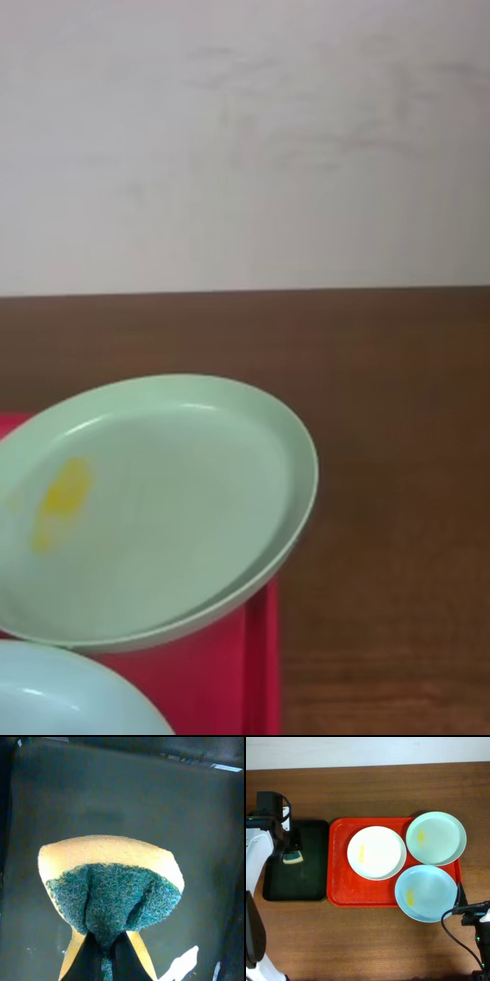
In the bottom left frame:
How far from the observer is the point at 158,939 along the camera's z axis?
0.576 ft

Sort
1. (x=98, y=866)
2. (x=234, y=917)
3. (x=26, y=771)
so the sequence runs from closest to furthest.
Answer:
1. (x=98, y=866)
2. (x=26, y=771)
3. (x=234, y=917)

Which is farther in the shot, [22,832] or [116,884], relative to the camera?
[22,832]

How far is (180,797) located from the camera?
16.2 centimetres

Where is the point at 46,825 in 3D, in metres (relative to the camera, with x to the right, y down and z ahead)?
(-0.054, -0.024, 0.155)

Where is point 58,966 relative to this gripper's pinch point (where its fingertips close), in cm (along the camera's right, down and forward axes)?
(-4.4, 5.1, 7.6)

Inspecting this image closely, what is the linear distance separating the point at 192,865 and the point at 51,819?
4.30 inches

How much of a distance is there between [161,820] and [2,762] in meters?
0.113

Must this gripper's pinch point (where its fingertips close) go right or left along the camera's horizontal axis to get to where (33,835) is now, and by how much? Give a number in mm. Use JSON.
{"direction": "left", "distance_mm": 57}

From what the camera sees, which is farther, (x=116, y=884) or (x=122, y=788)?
(x=122, y=788)

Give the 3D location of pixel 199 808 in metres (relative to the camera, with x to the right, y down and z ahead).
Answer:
(0.056, -0.037, 0.164)

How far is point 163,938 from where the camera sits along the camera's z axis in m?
0.176

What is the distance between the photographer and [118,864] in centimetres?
7.9

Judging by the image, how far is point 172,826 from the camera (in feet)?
0.539

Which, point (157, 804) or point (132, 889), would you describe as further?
point (157, 804)

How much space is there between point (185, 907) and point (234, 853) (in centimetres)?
5.5

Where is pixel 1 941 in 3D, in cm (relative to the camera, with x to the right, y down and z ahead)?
(-9.3, 6.3, 16.2)

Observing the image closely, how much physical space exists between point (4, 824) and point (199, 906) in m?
0.157

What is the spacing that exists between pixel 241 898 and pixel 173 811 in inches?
3.24

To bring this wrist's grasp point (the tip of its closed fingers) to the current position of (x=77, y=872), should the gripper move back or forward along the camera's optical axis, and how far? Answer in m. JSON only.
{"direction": "back", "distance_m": 0.018}

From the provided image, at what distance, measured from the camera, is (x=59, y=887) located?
0.254ft

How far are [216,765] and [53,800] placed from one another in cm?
11.9

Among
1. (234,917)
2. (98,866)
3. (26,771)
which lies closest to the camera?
(98,866)

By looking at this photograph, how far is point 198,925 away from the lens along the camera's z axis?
17.7 cm

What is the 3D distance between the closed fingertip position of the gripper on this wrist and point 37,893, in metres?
0.087

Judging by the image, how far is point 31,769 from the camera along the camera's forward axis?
14.9 cm

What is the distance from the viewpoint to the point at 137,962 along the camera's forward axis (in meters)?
0.064
